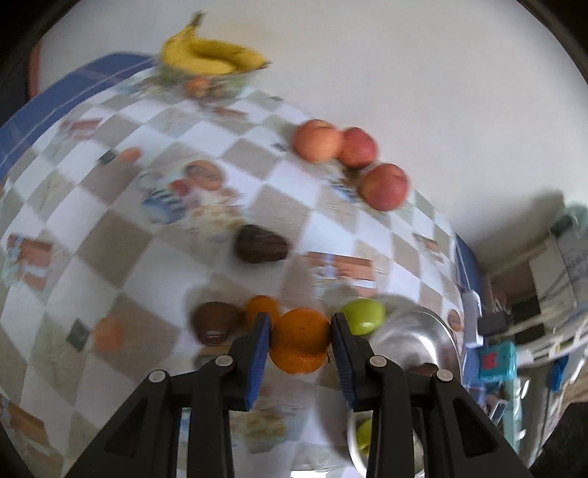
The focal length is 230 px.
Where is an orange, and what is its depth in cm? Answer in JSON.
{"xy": [301, 334], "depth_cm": 11.3}
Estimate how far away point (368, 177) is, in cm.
31.8
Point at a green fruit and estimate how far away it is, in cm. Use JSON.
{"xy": [364, 314], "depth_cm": 20.7}
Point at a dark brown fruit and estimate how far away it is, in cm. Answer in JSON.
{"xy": [258, 244], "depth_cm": 19.2}
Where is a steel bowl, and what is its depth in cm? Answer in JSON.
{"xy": [413, 337], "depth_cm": 26.6}
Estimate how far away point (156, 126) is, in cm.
22.1
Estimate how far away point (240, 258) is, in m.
0.20
